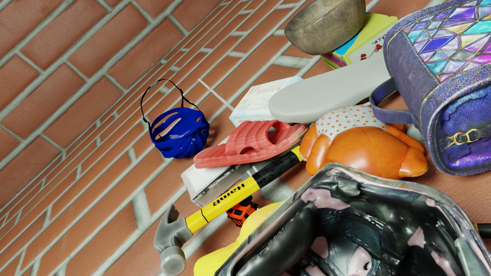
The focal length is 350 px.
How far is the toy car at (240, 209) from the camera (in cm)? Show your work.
Endpoints: (232, 220), (256, 203)
Actual size: about 5.2 cm
Apparent size = sqrt((256 - 232)^2 + (220 - 203)^2) = 29 px
Distance = focal length * actual size / apparent size = 350 * 5.2 / 29 = 62.8 cm
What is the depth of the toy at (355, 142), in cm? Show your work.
Endpoints: (299, 145), (425, 150)
Actual size: about 17.3 cm
Apparent size = sqrt((425 - 299)^2 + (150 - 145)^2) = 126 px
Distance = focal length * actual size / apparent size = 350 * 17.3 / 126 = 48.1 cm
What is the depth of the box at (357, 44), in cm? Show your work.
Endpoints: (335, 69), (391, 16)
Actual size: about 16.1 cm
Apparent size = sqrt((391 - 335)^2 + (69 - 16)^2) = 77 px
Distance = focal length * actual size / apparent size = 350 * 16.1 / 77 = 73.2 cm
